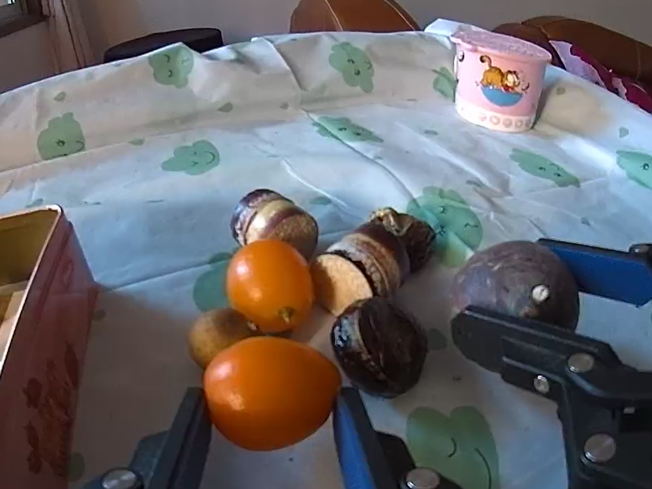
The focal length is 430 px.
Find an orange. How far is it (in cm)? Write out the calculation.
Location: (269, 389)
Edge pixels: (204, 393), (336, 393)
Size in the image = 336 − 204 = 132 px
Real size ≈ 3.6 cm
Depth = focal length × real size / size in the image = 430 × 3.6 / 132 = 11.7 cm
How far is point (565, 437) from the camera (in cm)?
7.5
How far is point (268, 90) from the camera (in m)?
0.352
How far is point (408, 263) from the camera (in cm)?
17.3
